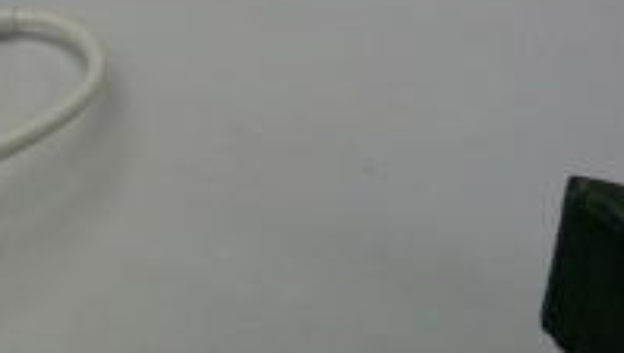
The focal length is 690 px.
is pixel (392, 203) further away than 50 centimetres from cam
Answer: No
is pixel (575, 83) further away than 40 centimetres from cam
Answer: No
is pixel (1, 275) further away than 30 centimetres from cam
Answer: No
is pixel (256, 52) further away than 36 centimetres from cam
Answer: No
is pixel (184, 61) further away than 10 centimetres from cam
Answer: Yes
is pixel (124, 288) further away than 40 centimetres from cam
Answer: No
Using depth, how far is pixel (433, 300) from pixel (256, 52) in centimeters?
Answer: 13.0
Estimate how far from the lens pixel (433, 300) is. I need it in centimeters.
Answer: 18.9
